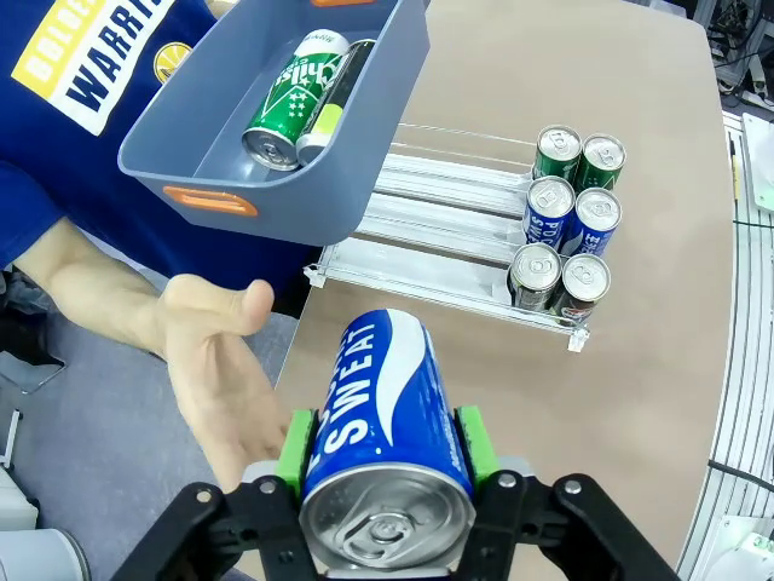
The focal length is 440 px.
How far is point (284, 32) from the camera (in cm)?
42.2
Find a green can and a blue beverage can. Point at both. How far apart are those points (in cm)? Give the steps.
Green can: at (602, 157), depth: about 43.3 cm
Blue beverage can: at (388, 487), depth: about 9.9 cm
Offset across the image: about 31.2 cm
Depth offset = 43.3 - 9.9 = 33.4 cm
Total distance = sqrt(offset across the image^2 + depth offset^2) = sqrt(31.2^2 + 33.4^2) = 45.7 cm
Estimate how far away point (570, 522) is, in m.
0.090
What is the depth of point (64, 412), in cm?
171.3
